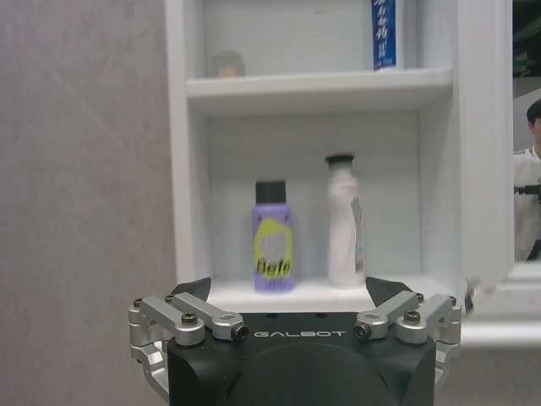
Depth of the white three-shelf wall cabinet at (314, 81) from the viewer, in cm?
approximately 32.2 cm

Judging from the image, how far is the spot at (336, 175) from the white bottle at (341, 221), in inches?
approximately 2.1 in

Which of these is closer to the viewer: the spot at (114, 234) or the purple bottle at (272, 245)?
the purple bottle at (272, 245)

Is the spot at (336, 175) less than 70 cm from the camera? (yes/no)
yes

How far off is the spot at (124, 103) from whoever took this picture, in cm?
approximately 40.8 cm

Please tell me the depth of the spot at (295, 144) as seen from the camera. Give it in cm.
approximately 41.0 cm

